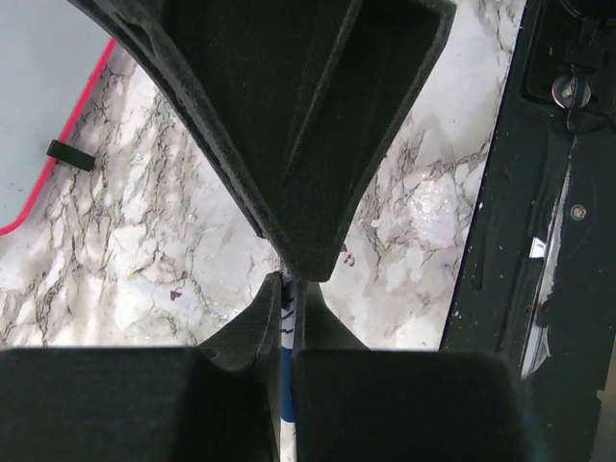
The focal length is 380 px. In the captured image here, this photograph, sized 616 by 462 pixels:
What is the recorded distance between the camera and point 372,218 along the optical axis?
30.1 centimetres

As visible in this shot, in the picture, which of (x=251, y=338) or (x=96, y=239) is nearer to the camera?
(x=251, y=338)

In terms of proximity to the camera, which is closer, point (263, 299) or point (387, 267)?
point (263, 299)

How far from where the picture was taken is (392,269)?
11.67 inches

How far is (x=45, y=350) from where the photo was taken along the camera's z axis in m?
0.03

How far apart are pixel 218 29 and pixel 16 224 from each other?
291 millimetres

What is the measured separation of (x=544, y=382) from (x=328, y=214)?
273 millimetres

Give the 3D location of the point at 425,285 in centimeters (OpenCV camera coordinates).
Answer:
(9.0, 3.9, 29.5)

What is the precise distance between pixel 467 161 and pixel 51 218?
342mm

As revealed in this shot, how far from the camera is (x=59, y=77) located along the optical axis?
0.897 ft

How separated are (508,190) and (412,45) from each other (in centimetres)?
25.3

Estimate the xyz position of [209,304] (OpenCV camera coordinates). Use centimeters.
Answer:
(-8.0, 5.4, 29.6)

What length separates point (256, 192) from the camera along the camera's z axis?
92mm

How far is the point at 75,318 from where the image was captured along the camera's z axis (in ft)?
0.97

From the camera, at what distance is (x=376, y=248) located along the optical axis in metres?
0.30

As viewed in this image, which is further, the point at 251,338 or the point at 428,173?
the point at 428,173

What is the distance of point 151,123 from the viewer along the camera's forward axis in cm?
31.2

